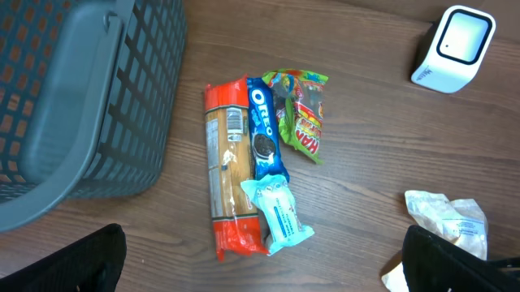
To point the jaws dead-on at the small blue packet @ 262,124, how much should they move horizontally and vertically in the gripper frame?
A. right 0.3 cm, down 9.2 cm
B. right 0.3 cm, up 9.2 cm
A.

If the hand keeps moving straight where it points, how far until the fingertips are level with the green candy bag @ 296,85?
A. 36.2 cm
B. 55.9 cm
A.

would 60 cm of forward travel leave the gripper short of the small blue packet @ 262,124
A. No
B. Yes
A.

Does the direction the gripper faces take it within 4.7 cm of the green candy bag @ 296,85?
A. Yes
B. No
B.

